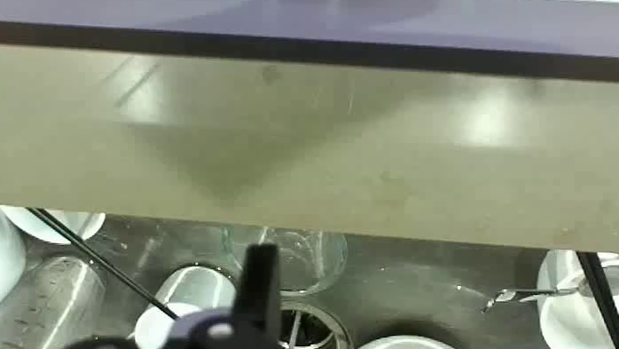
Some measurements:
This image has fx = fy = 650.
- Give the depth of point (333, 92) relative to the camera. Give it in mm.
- About 279 millimeters.
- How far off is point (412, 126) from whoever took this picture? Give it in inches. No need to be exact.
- Around 11 inches.
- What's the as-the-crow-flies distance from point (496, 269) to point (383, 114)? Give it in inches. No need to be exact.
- My estimate is 14 inches.
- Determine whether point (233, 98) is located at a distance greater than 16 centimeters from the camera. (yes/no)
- yes
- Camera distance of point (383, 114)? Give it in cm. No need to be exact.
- 28 centimeters or so.
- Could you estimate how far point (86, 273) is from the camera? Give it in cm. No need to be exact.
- Around 62 centimeters.
